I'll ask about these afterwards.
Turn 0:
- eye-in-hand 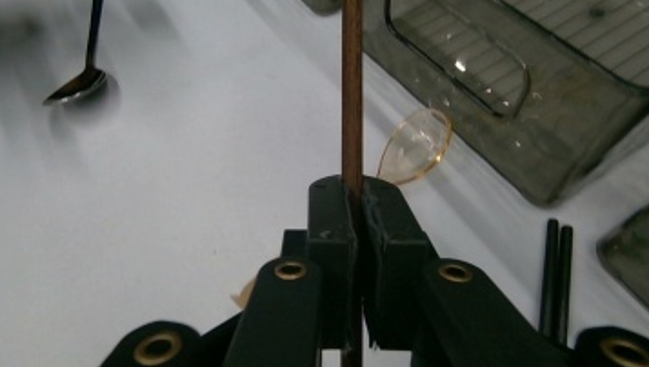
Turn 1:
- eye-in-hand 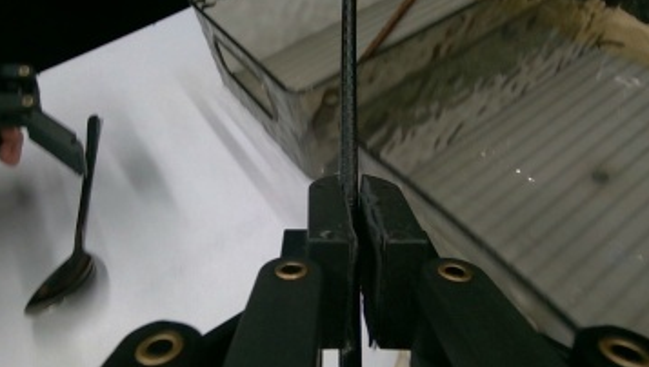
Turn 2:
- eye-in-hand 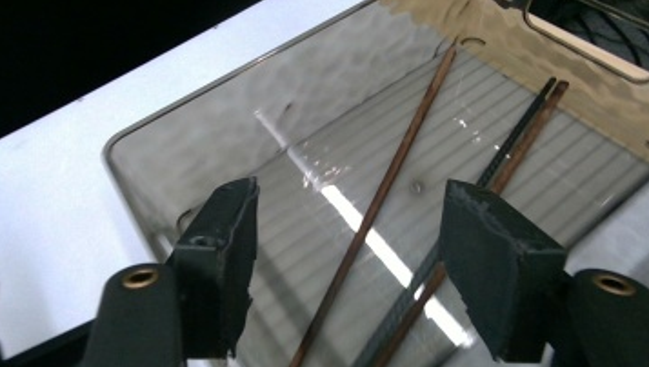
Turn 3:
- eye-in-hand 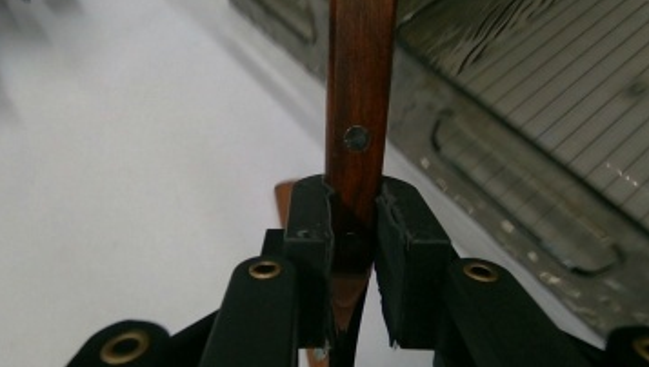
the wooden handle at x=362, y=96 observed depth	8.2 cm
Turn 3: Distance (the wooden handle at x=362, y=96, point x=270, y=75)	19.1 cm
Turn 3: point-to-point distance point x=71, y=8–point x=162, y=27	9.5 cm
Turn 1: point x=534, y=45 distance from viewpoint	25.3 cm
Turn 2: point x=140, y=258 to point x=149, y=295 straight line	18.6 cm
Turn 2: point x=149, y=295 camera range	6.1 cm
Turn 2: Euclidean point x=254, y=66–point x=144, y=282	15.5 cm
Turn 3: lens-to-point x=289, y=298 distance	6.1 cm
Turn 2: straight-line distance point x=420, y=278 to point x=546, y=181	9.7 cm
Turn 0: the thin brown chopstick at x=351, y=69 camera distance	9.5 cm
